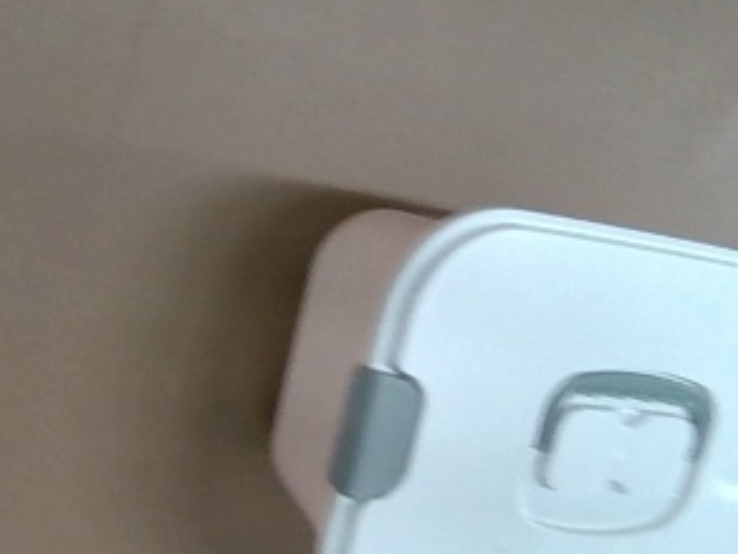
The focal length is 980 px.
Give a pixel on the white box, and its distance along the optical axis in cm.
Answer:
(582, 433), 54.1 cm

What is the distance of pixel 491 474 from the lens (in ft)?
1.70

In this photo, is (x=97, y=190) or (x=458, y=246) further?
(x=97, y=190)

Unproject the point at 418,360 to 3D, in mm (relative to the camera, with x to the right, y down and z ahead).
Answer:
(22, 40, 478)

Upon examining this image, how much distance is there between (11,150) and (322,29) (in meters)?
0.19

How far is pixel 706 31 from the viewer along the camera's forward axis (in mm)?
717

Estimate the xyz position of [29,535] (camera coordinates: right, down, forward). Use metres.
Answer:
(-0.205, 0.156, 0.566)

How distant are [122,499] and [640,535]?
30.5 cm

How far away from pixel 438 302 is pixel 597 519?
179 mm

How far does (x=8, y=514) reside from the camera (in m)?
0.56

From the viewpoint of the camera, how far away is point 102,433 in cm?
57.4

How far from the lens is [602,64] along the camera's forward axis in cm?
68.2

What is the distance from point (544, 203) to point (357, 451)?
27.9cm

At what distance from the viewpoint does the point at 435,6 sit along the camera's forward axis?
61.1 cm

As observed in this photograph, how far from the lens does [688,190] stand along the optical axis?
2.449ft

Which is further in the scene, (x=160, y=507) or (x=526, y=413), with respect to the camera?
(x=160, y=507)

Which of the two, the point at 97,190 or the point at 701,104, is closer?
the point at 97,190

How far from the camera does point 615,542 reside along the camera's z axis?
57.4 cm
